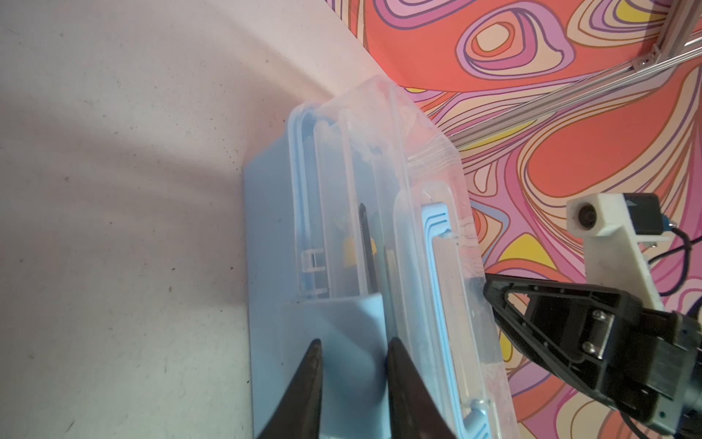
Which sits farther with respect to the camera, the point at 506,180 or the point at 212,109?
the point at 506,180

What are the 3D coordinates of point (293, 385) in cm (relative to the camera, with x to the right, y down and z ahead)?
(-1.8, 4.6, 7.2)

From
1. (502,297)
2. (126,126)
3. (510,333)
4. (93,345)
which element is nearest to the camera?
(93,345)

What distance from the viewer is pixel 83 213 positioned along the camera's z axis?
118 mm

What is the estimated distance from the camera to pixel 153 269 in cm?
13.5

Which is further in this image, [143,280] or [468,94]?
[468,94]

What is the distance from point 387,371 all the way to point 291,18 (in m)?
0.334

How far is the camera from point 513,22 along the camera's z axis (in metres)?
0.450

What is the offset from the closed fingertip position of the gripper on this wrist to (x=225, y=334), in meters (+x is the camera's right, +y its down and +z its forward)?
(-0.082, 0.021, 0.063)

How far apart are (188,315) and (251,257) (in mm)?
47

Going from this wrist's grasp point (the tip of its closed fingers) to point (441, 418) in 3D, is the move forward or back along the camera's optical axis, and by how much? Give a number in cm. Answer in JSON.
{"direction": "back", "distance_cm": 3.5}

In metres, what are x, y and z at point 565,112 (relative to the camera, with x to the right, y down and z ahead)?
(0.531, -0.243, 0.612)

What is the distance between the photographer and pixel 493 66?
53.5cm

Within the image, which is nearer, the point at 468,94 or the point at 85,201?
the point at 85,201

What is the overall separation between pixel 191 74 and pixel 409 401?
0.219 metres

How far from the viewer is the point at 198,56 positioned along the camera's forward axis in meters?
0.180

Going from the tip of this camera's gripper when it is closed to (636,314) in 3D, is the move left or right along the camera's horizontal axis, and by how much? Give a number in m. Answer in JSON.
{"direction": "right", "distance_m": 0.184}

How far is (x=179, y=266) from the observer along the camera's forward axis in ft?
0.476

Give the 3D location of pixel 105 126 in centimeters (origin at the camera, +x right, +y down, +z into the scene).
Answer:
(-13.3, -4.5, 13.1)

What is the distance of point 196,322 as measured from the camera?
146mm

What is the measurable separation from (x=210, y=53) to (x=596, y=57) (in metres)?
0.751

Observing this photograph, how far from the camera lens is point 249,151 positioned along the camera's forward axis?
19.8 cm

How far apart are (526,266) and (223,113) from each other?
70.0 cm

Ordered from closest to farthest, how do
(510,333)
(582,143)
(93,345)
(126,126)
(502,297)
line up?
(93,345) < (126,126) < (502,297) < (510,333) < (582,143)

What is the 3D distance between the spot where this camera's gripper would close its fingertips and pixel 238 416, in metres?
0.114

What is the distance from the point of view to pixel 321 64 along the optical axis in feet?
1.009

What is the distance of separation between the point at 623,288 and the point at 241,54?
35.1 cm
